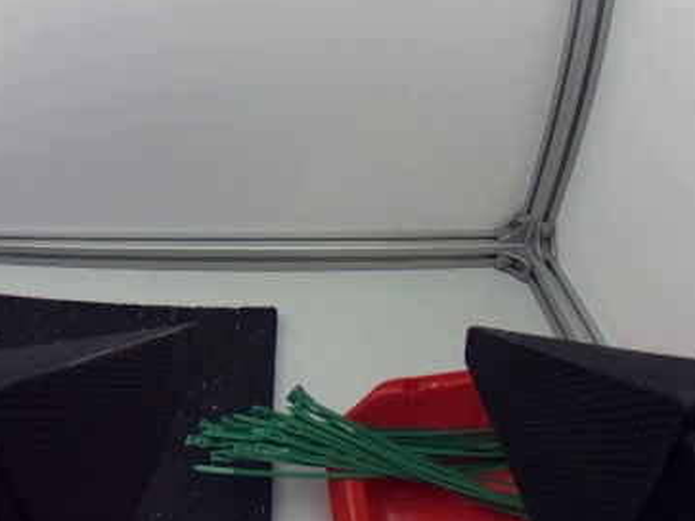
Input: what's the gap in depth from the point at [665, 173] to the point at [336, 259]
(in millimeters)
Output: 250 mm.
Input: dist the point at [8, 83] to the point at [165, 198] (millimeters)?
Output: 292 mm.
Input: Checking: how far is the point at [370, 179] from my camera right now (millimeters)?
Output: 574 mm.
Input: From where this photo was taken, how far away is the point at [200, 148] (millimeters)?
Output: 523 mm.
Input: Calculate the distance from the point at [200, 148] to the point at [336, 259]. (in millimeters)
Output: 237 mm.
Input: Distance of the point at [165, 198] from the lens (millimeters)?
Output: 564 mm.
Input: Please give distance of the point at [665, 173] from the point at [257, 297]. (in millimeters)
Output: 505 mm.
